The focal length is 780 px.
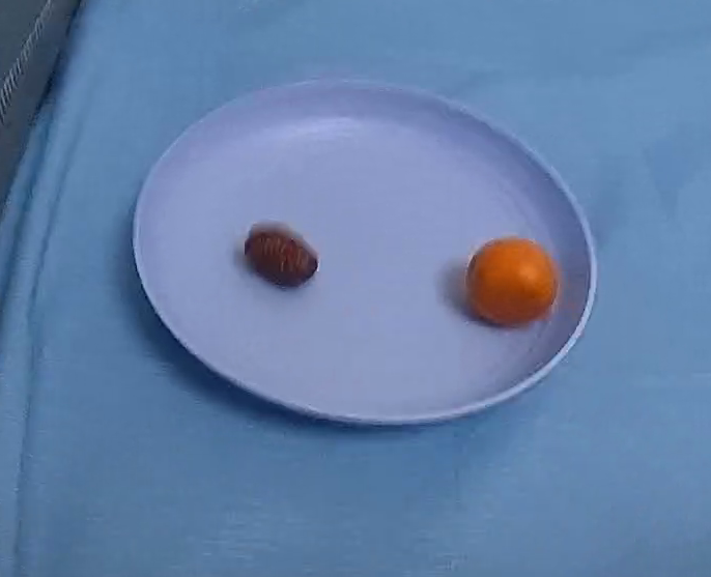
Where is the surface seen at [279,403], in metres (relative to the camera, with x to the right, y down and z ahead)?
(-0.028, 0.042, 0.281)

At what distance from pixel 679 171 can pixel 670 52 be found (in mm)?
135

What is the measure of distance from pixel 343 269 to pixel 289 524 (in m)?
0.12

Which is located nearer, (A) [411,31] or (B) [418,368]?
(B) [418,368]

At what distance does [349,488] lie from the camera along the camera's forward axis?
0.908 feet

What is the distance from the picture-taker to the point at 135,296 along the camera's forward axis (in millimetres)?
317

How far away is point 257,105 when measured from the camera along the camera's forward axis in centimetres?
37.7

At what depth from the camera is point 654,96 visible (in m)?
0.47

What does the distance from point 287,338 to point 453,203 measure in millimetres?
113

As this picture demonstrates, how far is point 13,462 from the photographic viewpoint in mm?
256

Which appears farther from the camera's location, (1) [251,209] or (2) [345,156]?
(2) [345,156]

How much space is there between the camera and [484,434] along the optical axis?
29.7 centimetres

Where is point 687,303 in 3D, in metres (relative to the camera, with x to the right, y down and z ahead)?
(0.163, 0.002, 0.357)

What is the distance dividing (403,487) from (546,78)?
0.29 metres

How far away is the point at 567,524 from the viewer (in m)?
0.28

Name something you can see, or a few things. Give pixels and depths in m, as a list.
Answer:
- blue bedspread (337, 529): 0.266 m
- round lavender plate (233, 322): 0.313 m
- orange fruit (510, 281): 0.313 m
- dark red date (280, 257): 0.319 m

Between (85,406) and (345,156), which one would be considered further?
(345,156)

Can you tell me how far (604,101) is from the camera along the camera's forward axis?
1.491 feet
